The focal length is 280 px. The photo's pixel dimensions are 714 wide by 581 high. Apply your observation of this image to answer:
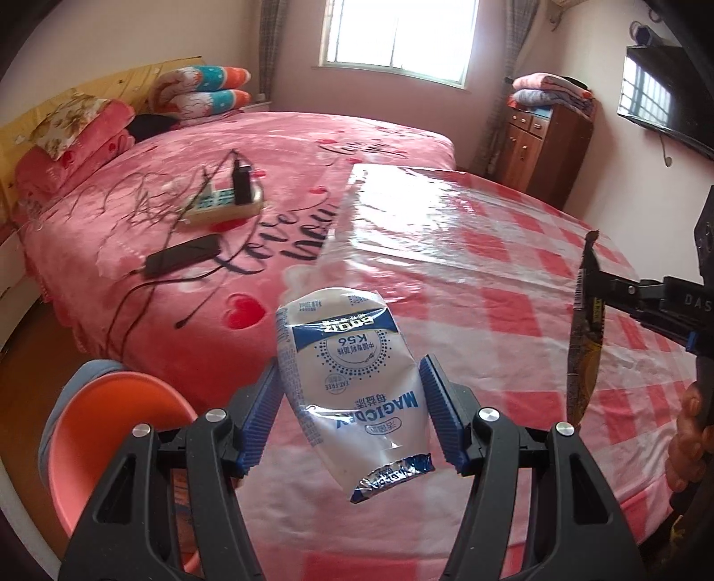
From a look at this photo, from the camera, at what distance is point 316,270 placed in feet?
0.820

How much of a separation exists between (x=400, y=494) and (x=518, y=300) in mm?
209

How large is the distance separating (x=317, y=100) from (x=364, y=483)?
117.42 inches

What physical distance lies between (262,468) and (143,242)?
492 mm

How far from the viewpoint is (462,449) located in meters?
0.067

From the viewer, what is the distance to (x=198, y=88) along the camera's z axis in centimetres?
120.0

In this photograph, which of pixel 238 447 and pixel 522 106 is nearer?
pixel 238 447

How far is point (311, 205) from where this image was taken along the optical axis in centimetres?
52.5

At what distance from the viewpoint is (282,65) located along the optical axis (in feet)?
6.730

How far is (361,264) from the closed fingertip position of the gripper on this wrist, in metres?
0.131

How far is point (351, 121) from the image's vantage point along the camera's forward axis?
1.396 metres

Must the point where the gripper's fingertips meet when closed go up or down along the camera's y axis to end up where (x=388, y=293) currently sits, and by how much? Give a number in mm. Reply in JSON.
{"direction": "up", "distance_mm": 34}

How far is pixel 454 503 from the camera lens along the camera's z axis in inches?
4.27

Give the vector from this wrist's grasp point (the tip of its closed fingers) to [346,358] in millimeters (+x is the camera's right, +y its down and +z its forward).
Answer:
(-2, -8, -24)

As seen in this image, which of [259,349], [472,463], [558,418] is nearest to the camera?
[472,463]

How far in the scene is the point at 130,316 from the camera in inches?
11.91

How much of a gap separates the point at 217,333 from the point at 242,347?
0.038 m

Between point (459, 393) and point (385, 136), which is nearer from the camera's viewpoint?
point (459, 393)

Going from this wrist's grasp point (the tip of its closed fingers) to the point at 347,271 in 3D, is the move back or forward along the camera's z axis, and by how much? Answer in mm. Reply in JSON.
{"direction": "forward", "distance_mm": 109}

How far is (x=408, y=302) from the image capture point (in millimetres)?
217

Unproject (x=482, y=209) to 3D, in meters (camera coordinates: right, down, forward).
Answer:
(0.201, -0.128, 0.379)

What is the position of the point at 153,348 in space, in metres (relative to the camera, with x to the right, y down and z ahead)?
(-0.260, 0.074, 0.283)

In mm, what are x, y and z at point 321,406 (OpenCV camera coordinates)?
(-11, 42, 94)

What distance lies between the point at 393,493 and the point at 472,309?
0.161m

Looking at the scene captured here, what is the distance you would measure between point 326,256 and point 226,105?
1.973 m

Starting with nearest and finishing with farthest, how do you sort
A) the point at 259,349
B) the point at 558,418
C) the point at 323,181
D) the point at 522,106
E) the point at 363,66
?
the point at 558,418
the point at 259,349
the point at 323,181
the point at 522,106
the point at 363,66

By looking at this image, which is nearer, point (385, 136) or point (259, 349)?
point (259, 349)
